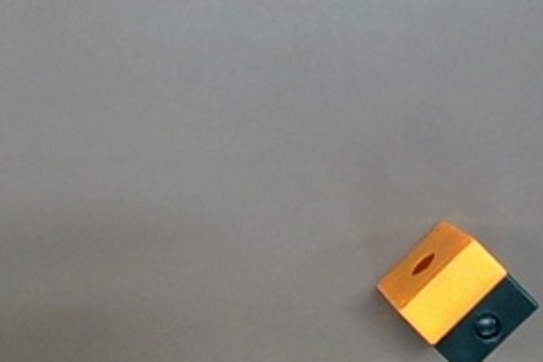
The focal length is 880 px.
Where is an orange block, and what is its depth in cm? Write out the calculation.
Pixel: (446, 277)
Edge pixels: (404, 318), (479, 243)
Span in the image = √((479 − 404)² + (318 − 243)²) = 106 px
Actual span ≈ 7.2 cm
Depth = focal length × actual span / span in the image = 880 × 7.2 / 106 = 59.8 cm
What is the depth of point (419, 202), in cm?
66.2
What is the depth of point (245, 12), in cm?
65.9
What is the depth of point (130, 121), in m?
0.66
